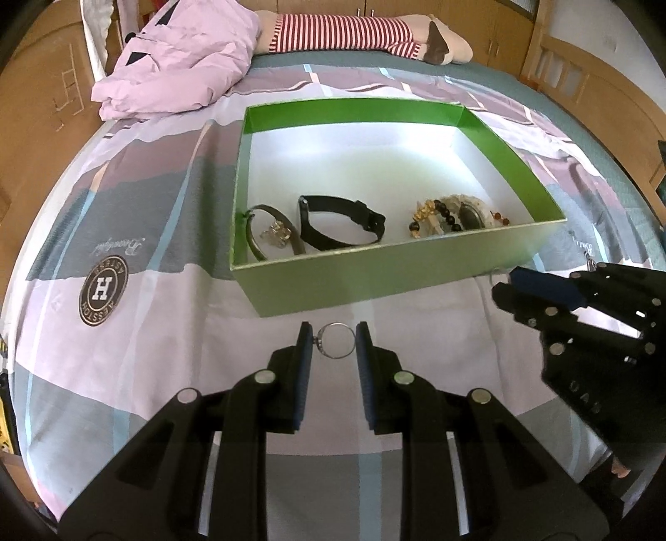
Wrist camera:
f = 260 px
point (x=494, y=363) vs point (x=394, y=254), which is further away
point (x=494, y=363)
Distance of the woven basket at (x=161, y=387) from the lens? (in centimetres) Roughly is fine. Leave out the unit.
woven basket not visible
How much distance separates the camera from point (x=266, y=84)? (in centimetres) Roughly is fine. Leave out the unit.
43
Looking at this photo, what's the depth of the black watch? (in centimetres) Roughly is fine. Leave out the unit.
23
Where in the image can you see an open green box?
(x=374, y=279)
